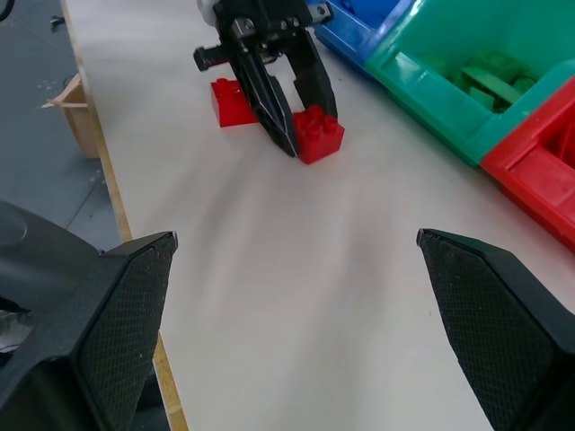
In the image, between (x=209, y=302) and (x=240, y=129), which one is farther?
(x=240, y=129)

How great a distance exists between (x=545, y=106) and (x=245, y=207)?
0.589ft

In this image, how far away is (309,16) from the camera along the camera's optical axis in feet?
0.760

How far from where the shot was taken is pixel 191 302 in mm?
178

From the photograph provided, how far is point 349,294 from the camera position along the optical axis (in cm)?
18.9

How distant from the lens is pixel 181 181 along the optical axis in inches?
8.91

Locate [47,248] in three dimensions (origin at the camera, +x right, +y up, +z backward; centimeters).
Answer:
(-24.3, -3.5, -36.4)

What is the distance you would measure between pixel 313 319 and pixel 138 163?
0.489 ft

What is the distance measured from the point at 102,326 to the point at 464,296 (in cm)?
7.5

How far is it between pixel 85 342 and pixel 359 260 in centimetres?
16.5

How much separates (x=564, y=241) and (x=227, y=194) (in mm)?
204

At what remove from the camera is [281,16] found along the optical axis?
0.221 meters

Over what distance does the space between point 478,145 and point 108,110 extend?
10.07 inches

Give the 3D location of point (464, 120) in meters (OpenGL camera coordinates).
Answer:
(0.115, 0.059, -0.222)

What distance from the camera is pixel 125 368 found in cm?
6.7

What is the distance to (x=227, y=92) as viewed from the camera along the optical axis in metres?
0.245

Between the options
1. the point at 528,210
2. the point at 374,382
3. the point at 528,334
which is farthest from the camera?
the point at 528,210

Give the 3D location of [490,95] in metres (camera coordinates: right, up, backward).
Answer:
(0.149, 0.085, -0.251)

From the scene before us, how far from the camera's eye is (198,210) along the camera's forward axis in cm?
21.4

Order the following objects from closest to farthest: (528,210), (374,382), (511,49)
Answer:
(374,382), (528,210), (511,49)

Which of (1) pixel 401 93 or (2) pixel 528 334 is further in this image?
(1) pixel 401 93

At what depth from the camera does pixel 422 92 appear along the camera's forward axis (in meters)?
0.242

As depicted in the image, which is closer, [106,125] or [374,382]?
[374,382]
